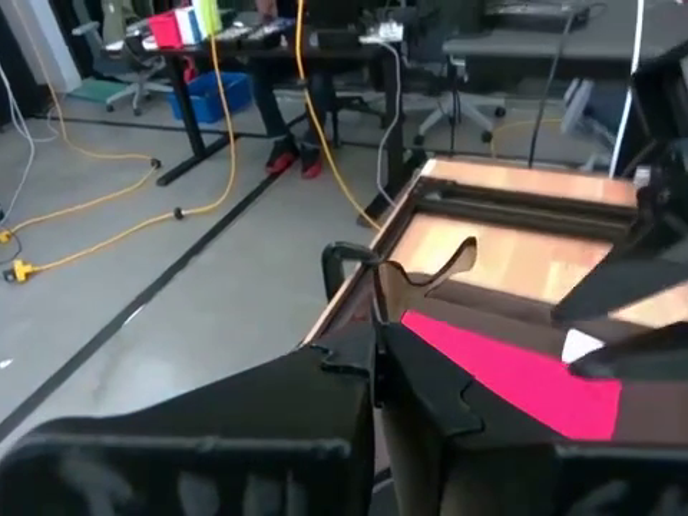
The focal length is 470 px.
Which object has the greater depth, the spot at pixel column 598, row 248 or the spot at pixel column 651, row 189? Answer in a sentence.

Of the spot at pixel column 598, row 248 and the spot at pixel column 651, row 189, the one with the larger depth is the spot at pixel column 598, row 248.

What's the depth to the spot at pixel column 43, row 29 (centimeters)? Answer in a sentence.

The range from the camera to the spot at pixel column 43, row 29 is 394 cm.

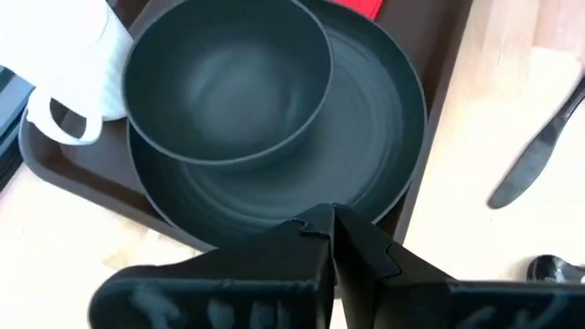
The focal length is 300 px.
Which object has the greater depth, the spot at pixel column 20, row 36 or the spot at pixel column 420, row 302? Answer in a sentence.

Of the spot at pixel column 20, row 36 and the spot at pixel column 420, row 302, the one with the larger depth is the spot at pixel column 20, row 36.

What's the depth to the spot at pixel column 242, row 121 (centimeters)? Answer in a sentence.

The range from the camera to the spot at pixel column 242, row 121 is 25 cm.

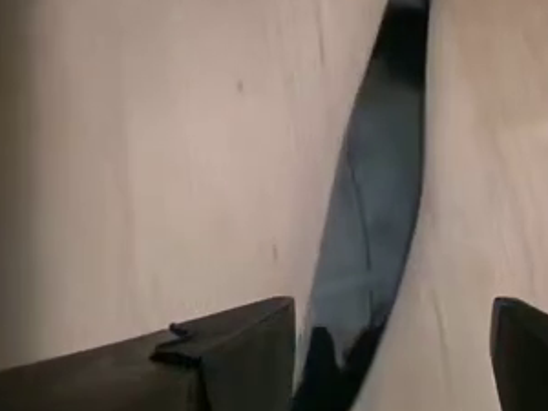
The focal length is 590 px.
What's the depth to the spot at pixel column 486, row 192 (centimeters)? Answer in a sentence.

The range from the camera to the spot at pixel column 486, row 192 is 15 cm.

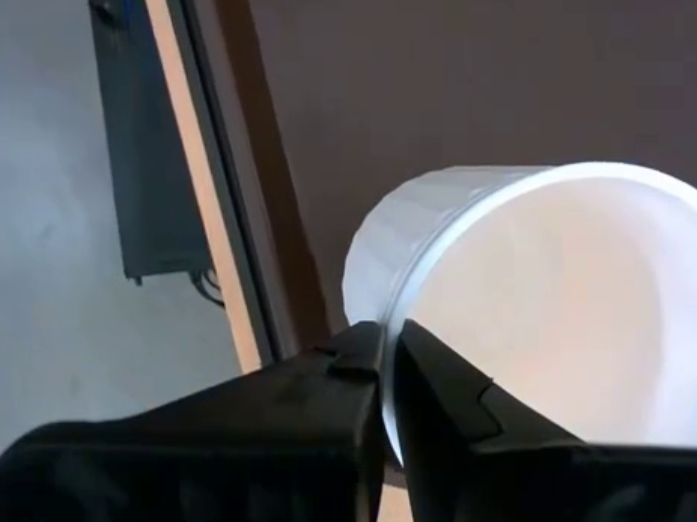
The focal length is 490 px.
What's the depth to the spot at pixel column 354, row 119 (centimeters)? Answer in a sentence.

The range from the camera to the spot at pixel column 354, row 119 is 24 cm.

